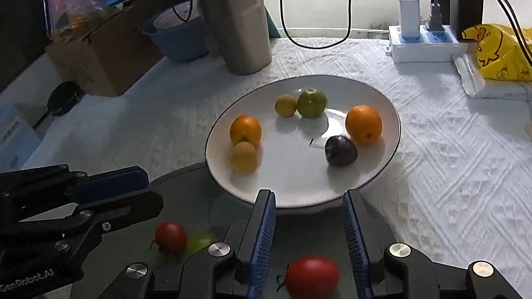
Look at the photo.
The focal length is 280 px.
> Would you mind estimating how wide the green fruit at 313,102 is? Tell me briefly.
The green fruit at 313,102 is roughly 3.0 centimetres across.
> distance the green fruit at 313,102 and the yellow bag at 499,55
Answer in a sentence.
Measured point to point, the green fruit at 313,102 and the yellow bag at 499,55 are 21.7 centimetres apart.
